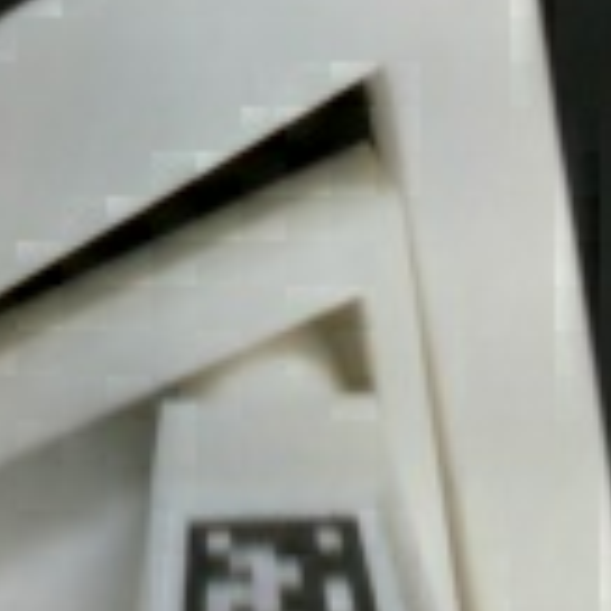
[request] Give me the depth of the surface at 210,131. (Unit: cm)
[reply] 11.8
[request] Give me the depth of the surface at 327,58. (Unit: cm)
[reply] 11.8
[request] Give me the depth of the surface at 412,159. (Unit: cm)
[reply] 12.1
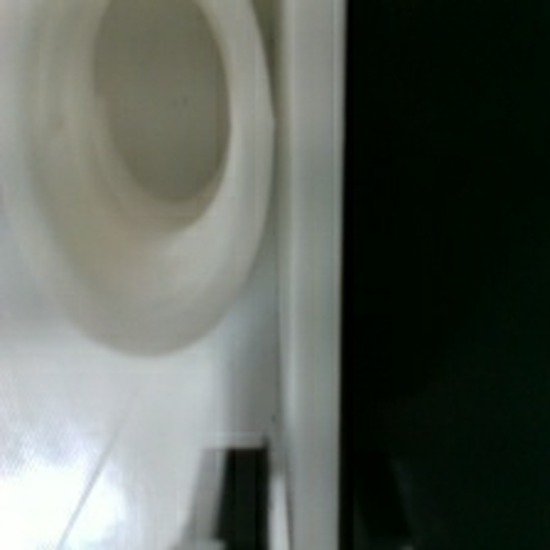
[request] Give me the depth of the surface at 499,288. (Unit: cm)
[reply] 9.2
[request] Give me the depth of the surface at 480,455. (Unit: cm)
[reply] 10.2
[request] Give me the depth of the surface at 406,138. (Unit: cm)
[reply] 8.3
